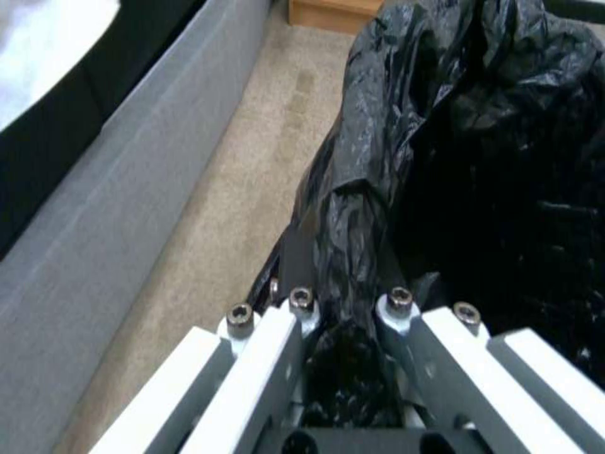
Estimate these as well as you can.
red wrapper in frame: No
sensor-to-black bag located at 491,188 distance (centimeters): 19
range to the spot at pixel 503,99 (centimeters): 16
